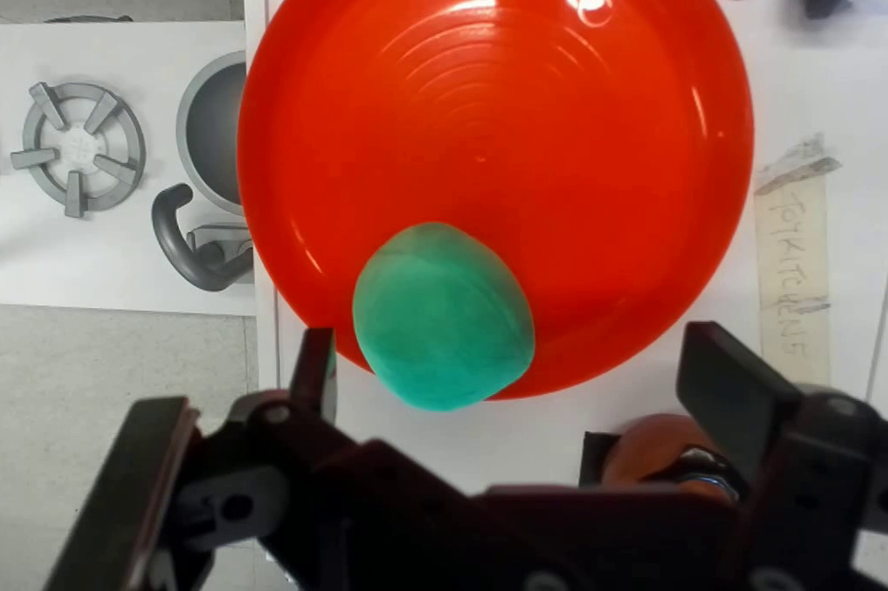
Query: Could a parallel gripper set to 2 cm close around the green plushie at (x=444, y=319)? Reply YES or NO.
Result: NO.
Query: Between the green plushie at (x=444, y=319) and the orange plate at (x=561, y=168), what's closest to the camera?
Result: green plushie
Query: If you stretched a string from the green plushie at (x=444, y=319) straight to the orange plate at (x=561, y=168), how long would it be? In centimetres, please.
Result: 8.5
